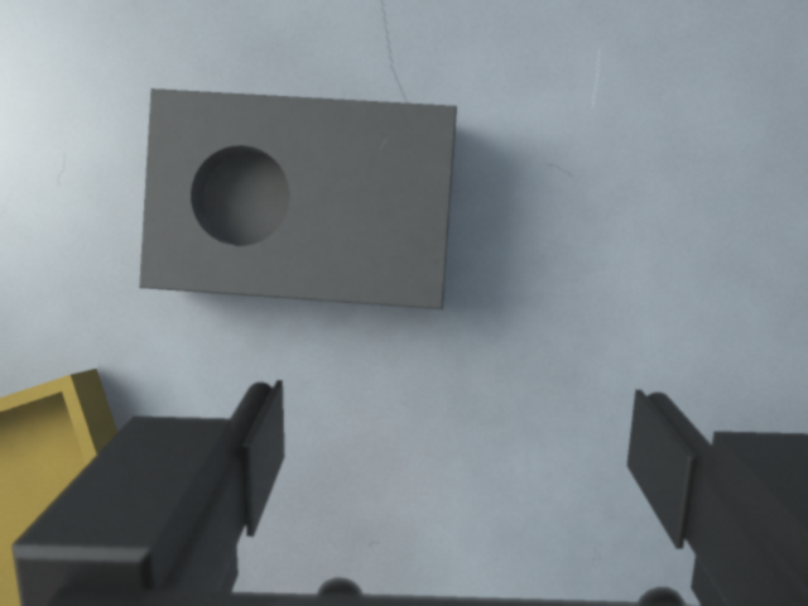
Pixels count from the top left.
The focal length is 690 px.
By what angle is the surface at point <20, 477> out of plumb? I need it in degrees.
90°
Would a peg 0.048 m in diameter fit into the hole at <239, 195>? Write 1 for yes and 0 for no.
0
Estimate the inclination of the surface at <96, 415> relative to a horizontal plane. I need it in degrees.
90°
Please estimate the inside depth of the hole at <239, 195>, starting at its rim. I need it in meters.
0.010 m
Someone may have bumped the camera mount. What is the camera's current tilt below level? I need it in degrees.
87°
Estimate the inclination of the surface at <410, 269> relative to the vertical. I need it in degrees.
90°
